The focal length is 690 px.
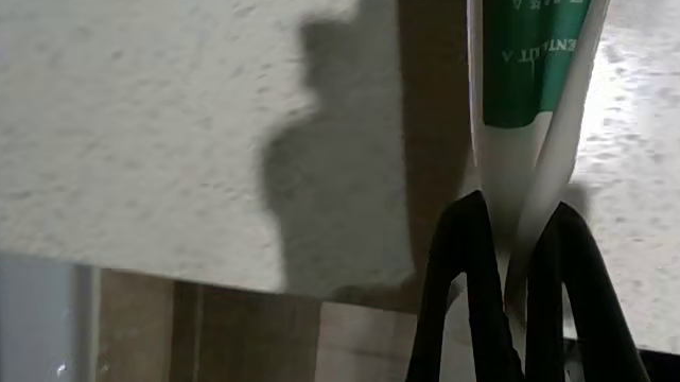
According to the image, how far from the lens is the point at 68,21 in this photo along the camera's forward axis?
0.969ft

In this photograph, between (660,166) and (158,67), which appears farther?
(158,67)

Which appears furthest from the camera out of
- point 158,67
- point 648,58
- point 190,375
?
point 190,375

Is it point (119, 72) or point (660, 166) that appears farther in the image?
point (119, 72)

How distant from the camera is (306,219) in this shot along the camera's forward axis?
11.25 inches

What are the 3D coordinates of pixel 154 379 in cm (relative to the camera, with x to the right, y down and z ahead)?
(-15.7, 16.3, 61.5)

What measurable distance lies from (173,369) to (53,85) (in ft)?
1.252

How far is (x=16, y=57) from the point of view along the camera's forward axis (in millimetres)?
303

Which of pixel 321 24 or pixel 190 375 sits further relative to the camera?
pixel 190 375

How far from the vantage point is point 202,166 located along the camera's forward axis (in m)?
0.292

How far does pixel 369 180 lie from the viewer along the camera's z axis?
0.278 m

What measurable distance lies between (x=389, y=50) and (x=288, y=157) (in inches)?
2.30

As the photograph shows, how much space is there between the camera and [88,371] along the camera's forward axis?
623 mm

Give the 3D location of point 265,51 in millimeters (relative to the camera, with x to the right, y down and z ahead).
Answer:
(-27, -53, 279)

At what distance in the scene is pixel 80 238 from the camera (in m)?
0.309

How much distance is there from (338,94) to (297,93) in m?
0.016

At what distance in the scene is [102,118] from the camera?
0.299 metres

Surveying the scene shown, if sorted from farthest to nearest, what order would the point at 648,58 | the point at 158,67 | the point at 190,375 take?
1. the point at 190,375
2. the point at 158,67
3. the point at 648,58

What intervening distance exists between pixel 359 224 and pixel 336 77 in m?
0.058

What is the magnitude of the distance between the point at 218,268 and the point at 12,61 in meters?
0.115

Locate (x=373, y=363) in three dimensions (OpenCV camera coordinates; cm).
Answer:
(6.5, 32.3, 128.2)

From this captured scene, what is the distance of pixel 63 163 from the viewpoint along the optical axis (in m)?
0.305

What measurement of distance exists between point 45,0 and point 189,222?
0.101m
